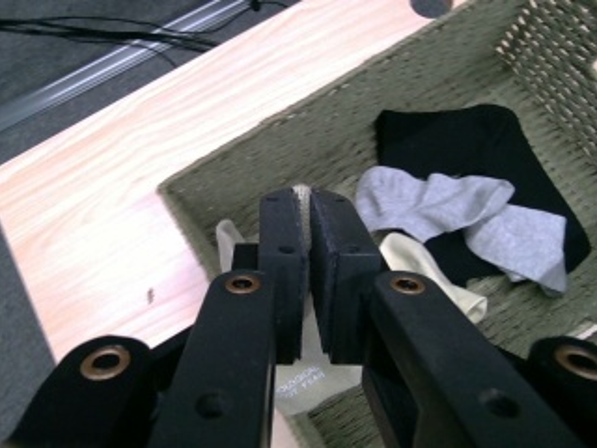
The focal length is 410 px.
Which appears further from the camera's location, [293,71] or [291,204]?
[293,71]

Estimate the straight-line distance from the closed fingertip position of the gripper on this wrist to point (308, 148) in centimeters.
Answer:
29.5

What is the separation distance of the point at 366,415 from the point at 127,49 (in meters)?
1.249

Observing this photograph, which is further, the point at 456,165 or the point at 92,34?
the point at 92,34

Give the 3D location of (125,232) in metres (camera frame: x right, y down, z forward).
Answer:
(-0.182, 0.009, 0.416)

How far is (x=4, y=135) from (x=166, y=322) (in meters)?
1.112

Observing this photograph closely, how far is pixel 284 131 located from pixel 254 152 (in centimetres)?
3.0

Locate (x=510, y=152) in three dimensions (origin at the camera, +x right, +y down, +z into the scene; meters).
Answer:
(0.213, -0.073, 0.421)

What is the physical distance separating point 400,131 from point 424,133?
0.084ft

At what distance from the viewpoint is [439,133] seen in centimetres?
42.8

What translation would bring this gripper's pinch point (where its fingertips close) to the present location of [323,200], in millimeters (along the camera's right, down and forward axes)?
(4, -9, 4)

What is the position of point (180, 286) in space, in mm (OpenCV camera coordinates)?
(-120, 63, 402)

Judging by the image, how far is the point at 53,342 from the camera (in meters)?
0.388

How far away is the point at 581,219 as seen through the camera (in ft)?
1.347

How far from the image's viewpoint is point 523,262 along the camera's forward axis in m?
0.370

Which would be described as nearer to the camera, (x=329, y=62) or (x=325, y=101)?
(x=325, y=101)

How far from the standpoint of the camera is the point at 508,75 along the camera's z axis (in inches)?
17.78

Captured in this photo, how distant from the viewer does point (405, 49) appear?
343mm

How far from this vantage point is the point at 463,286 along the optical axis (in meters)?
0.385

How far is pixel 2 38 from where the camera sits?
122.8cm

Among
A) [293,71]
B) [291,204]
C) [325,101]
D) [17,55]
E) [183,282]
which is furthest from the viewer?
[17,55]

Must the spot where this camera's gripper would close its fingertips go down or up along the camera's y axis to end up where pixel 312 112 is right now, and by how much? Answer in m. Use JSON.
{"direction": "up", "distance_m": 0.095}

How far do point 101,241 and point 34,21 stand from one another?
1.245m

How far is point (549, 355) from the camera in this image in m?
0.064

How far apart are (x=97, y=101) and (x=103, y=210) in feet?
2.985

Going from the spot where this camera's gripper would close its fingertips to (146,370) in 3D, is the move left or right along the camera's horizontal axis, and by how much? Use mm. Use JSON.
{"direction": "left", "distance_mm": 26}

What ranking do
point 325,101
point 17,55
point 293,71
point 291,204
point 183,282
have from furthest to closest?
point 17,55, point 293,71, point 183,282, point 325,101, point 291,204
